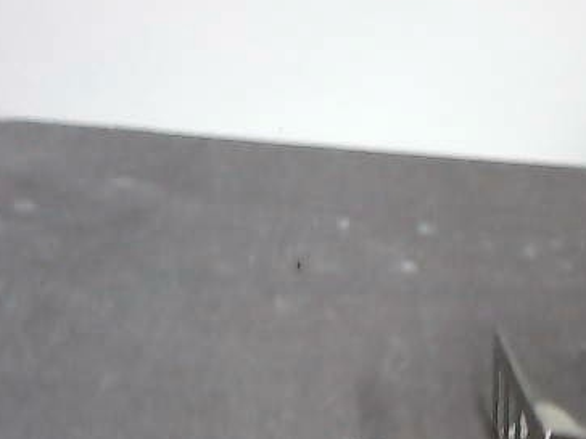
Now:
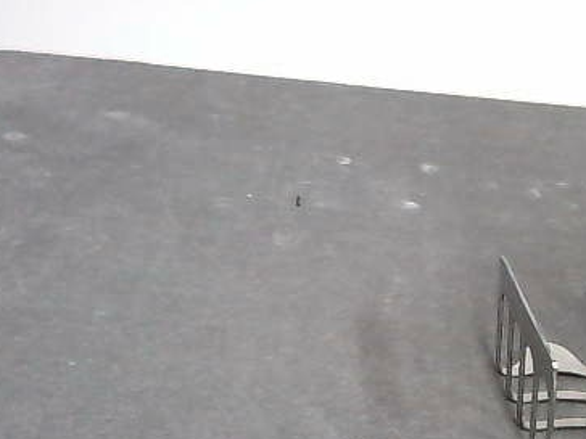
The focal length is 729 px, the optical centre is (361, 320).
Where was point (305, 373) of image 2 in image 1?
out of view
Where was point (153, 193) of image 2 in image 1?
[158, 260]
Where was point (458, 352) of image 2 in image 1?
[455, 416]
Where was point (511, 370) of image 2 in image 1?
[508, 433]
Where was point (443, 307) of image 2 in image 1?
[441, 370]
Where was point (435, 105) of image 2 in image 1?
[431, 166]
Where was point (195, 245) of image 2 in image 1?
[199, 311]
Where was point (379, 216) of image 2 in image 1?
[377, 278]
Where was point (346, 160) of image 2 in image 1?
[346, 223]
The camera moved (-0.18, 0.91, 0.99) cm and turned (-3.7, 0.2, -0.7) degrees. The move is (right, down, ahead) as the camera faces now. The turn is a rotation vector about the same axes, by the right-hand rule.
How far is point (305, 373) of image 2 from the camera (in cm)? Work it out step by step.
In image 1: out of view, so can't triangulate
Depth by eye ≈ 33.0 cm
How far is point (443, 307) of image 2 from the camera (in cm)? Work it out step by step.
In image 1: (441, 370)
Lens distortion: small
Without the rotation = (441, 370) rotated by (3.7, -0.2, 0.7) degrees = (438, 324)
Parallax in y = 324 − 307 = 17 px
Pixels from centre = 324 − 320 = 4 px
Depth = (focal length × move down − pixels from centre × move ahead) ÷ parallax = (729 × 0.91 − 4 × 0.99) ÷ 17 = (663.39 − 3.96) ÷ 17 = 659.43 ÷ 17 = 38.8 cm
